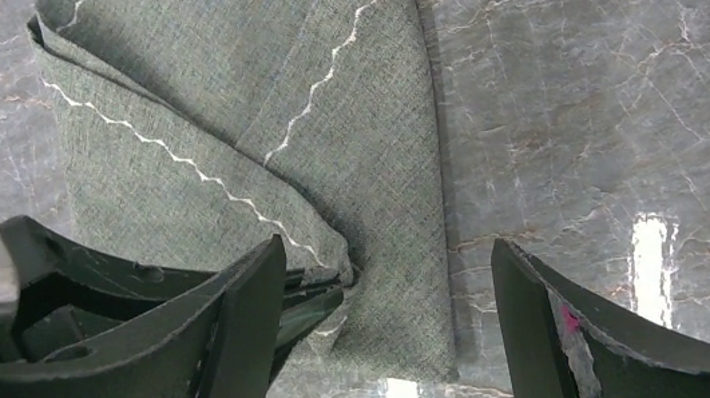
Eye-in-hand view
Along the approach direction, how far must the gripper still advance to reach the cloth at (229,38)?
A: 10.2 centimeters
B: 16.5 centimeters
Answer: B: 16.5 centimeters
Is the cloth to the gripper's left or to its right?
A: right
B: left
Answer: B: left
